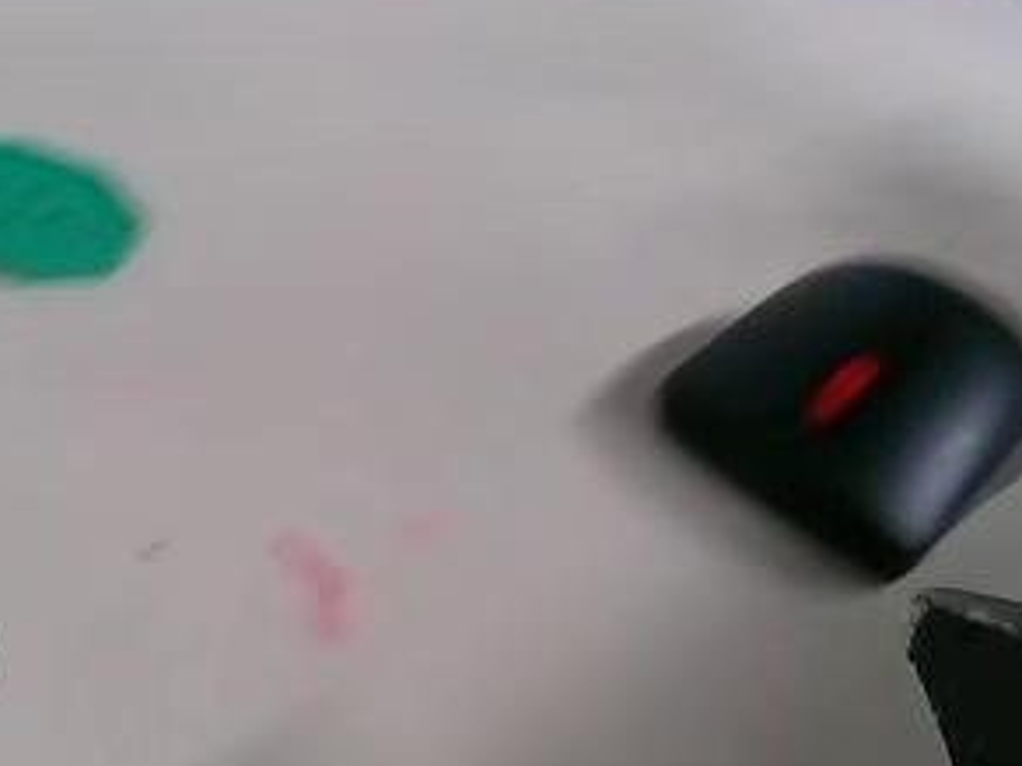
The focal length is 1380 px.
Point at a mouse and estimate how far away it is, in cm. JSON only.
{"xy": [866, 396], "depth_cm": 25.1}
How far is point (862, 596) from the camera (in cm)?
23.8
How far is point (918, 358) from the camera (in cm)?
26.0
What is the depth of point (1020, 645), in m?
0.089
